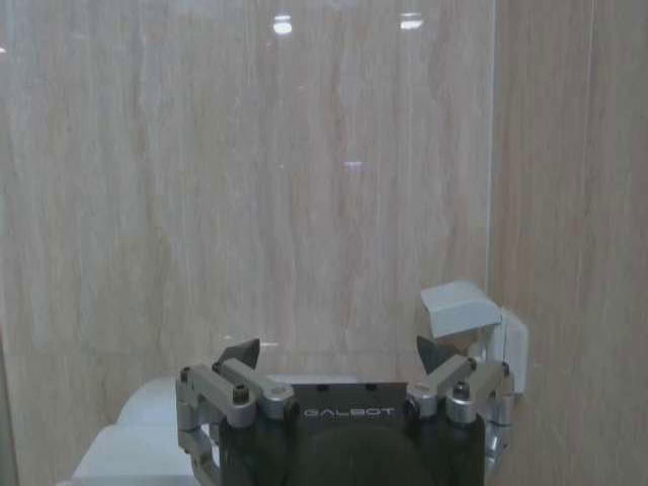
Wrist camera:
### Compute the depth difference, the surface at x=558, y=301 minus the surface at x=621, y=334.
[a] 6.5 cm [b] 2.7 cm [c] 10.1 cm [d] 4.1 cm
c

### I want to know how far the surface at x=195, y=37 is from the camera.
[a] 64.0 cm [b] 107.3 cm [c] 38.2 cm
a

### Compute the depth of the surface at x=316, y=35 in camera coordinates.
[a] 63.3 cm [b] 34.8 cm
a

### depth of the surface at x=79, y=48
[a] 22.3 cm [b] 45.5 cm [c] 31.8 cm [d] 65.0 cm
d

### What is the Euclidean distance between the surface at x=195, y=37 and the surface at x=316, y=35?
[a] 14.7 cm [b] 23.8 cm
b

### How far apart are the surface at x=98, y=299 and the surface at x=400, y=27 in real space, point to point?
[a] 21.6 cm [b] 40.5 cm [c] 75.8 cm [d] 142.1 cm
c

